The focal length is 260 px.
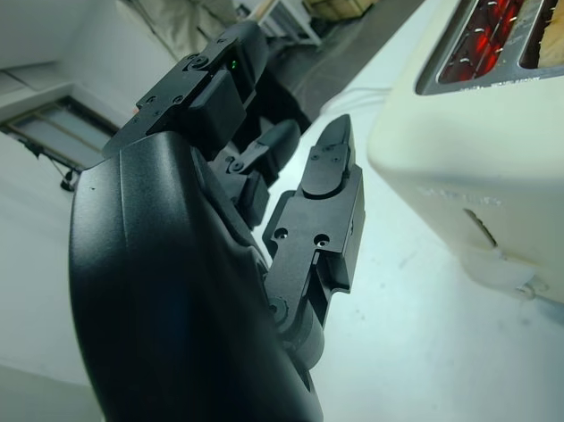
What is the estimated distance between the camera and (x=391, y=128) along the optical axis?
14.5cm

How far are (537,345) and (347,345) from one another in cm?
14.0

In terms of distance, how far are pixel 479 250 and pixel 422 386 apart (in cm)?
11.7

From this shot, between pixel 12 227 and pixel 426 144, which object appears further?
pixel 12 227

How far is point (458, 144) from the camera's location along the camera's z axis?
0.113 metres

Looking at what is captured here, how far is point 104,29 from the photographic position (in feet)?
8.746

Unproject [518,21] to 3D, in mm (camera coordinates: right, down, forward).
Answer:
(117, -94, 126)

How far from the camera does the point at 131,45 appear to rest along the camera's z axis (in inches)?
107.19

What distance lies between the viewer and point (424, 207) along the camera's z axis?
15.0 centimetres

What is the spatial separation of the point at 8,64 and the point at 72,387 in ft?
9.907

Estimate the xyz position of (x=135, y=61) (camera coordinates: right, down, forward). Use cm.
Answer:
(-160.3, -164.2, 280.3)

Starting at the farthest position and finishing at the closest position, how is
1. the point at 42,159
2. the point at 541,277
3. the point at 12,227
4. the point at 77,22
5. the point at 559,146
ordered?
the point at 77,22 → the point at 42,159 → the point at 12,227 → the point at 541,277 → the point at 559,146

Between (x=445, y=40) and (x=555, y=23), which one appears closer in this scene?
(x=555, y=23)

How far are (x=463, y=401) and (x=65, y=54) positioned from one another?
4.115m

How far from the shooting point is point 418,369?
0.208 metres

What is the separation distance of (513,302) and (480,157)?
143mm

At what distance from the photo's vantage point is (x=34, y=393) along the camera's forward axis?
1204mm

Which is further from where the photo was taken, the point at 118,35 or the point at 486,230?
the point at 118,35

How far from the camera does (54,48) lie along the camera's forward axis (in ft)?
8.721

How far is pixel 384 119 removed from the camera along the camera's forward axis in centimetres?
15.2

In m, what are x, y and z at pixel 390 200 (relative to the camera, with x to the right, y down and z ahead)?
(0.119, -0.012, 0.296)

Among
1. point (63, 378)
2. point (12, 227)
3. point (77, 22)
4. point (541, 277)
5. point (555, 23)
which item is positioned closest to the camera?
point (555, 23)

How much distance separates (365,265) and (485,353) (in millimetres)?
117
